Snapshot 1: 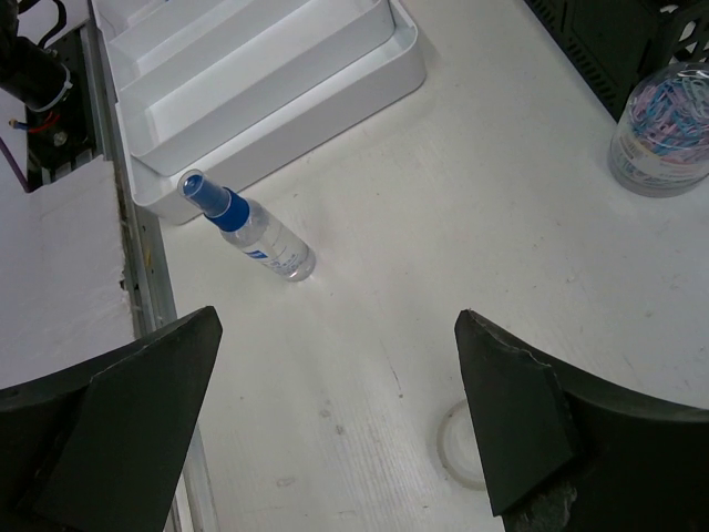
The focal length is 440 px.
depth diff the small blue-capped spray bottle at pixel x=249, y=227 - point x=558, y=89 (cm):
-5.7
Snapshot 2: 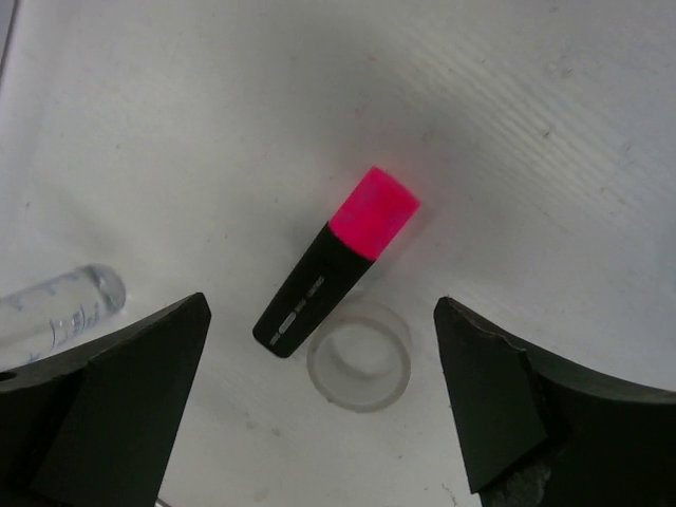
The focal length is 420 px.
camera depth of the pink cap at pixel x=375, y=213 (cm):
17.2
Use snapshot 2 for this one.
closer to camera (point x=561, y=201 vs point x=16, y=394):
point x=16, y=394
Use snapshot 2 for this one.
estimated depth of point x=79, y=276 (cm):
21.5
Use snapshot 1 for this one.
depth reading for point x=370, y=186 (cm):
34.5
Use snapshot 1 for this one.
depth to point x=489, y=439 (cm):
11.6
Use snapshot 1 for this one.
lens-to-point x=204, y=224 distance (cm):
38.9
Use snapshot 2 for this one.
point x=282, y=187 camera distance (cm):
19.4
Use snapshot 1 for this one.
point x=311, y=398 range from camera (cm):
30.7
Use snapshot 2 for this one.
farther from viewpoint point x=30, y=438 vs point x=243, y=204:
point x=243, y=204
